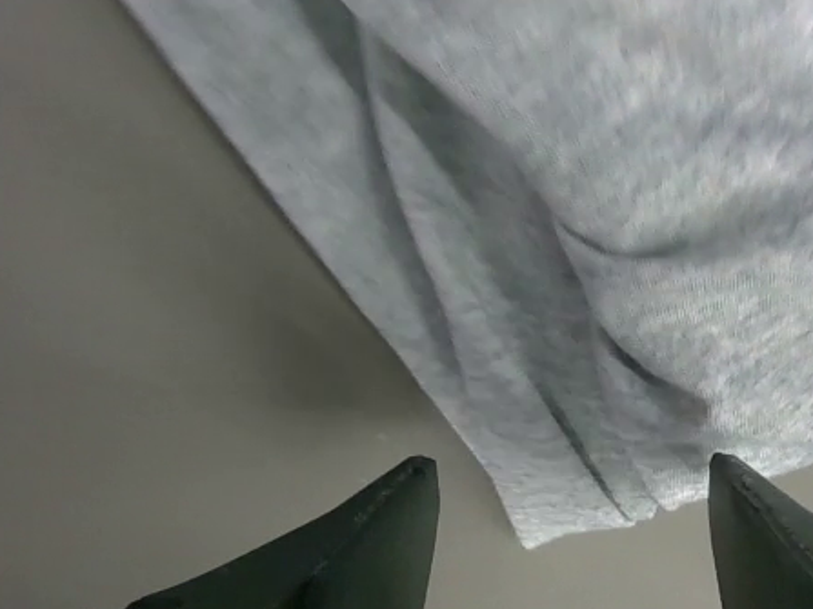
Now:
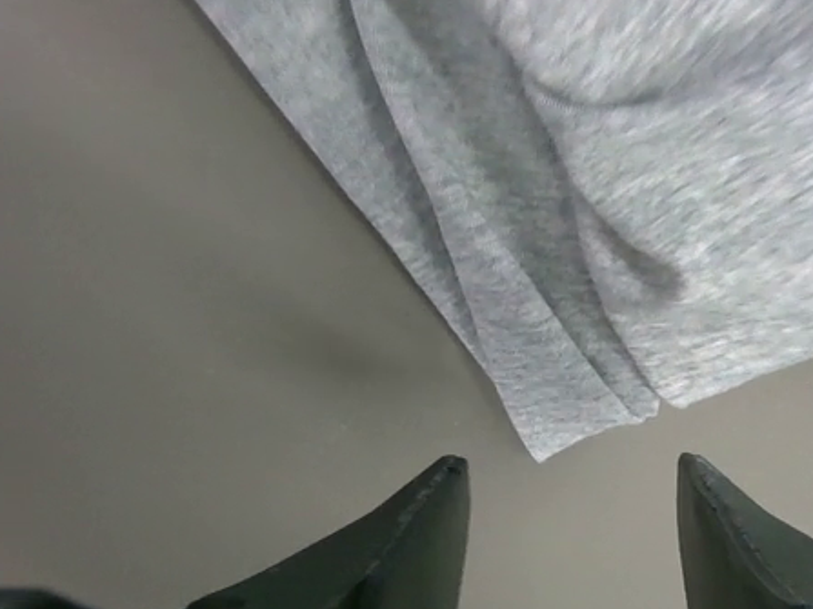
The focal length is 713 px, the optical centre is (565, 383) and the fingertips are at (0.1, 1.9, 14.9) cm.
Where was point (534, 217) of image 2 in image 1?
[546, 334]
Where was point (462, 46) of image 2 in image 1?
[488, 178]
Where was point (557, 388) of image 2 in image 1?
[557, 495]
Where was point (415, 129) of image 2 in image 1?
[439, 257]
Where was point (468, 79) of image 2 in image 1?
[489, 204]
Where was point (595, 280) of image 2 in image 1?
[608, 401]
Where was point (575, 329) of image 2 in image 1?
[579, 440]
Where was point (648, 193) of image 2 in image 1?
[669, 329]
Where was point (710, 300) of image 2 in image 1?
[727, 429]
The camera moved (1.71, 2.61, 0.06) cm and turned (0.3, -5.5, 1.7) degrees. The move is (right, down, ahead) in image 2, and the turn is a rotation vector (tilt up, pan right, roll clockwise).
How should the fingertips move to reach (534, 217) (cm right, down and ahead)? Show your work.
In image 1: (546, 334)
Lens distortion: small
Without the rotation = (546, 334) rotated by (-0.3, 5.5, -1.7) degrees = (613, 337)
Disparity in y = 337 − 217 = 120 px
Pixels from centre = 337 − 383 = -46 px
Depth = (focal length × move down − pixels from centre × move ahead) / disparity = (713 × 2.61 − (-46) × 0.06) / 120 = (1860.93 − (-2.76)) / 120 = 1863.69 / 120 = 15.5 cm
Right of the camera = (x − centre x) × depth / focal length = (534 − 565) × 15.5 / 713 = -0.7 cm
Down from the camera = (y − centre y) × depth / focal length = (217 − 383) × 15.5 / 713 = -3.6 cm
Offset = (right, down, depth) − fingertips = (-0.7, -3.6, 15.5) − (0.1, 1.9, 14.9) = (-0.8, -5.5, 0.6) cm
Would closing now pinch that exact spot? no
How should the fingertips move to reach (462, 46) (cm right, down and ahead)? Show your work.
In image 1: (488, 178)
Lens distortion: small
Without the rotation = (488, 178) rotated by (-0.3, 5.5, -1.7) degrees = (551, 185)
Disparity in y = 185 − 46 = 139 px
Pixels from centre = 185 − 383 = -198 px
Depth = (focal length × move down − pixels from centre × move ahead) / disparity = (713 × 2.61 − (-198) × 0.06) / 139 = (1860.93 − (-11.88)) / 139 = 1872.81 / 139 = 13.5 cm
Right of the camera = (x − centre x) × depth / focal length = (462 − 565) × 13.5 / 713 = -2.0 cm
Down from the camera = (y − centre y) × depth / focal length = (46 − 383) × 13.5 / 713 = -6.4 cm
Offset = (right, down, depth) − fingertips = (-2.0, -6.4, 13.5) − (0.1, 1.9, 14.9) = (-2.1, -8.3, -1.4) cm
Would closing now pinch that exact spot? no
